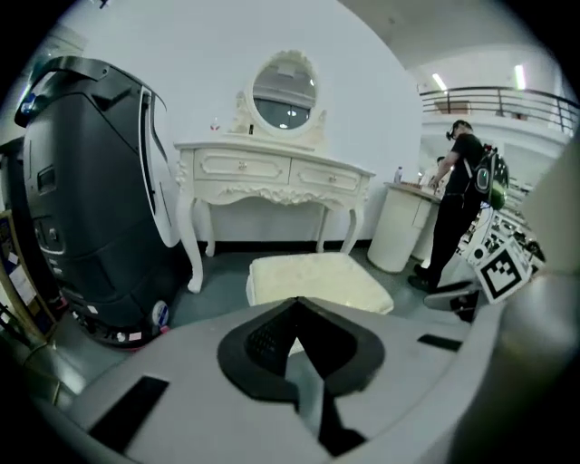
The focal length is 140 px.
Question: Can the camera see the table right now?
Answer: yes

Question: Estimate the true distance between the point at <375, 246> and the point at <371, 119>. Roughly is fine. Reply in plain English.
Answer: It's about 116cm.

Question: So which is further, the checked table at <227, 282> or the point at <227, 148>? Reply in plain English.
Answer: I can't find the checked table in this picture.

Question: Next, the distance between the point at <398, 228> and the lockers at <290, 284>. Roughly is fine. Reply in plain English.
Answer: No lockers in view, so I can't say.

